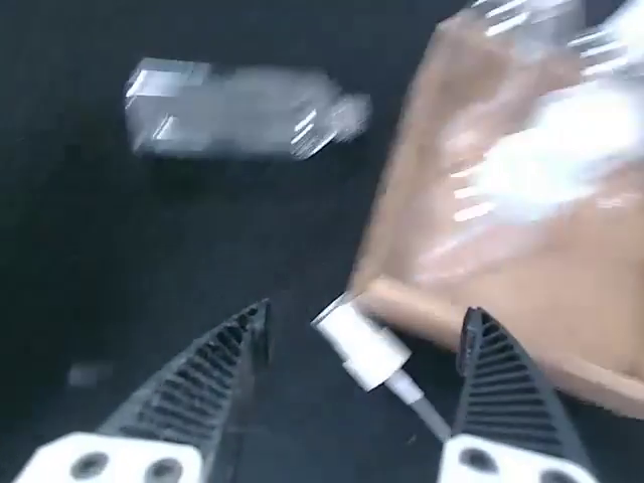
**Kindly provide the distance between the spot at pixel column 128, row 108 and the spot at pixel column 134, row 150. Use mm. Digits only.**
23

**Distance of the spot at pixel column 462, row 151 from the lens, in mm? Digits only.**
243

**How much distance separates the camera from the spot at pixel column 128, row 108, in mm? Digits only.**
231

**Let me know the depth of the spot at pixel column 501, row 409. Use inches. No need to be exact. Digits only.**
3

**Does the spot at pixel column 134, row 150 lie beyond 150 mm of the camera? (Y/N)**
Y

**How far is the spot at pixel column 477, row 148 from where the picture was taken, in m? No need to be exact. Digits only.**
0.24

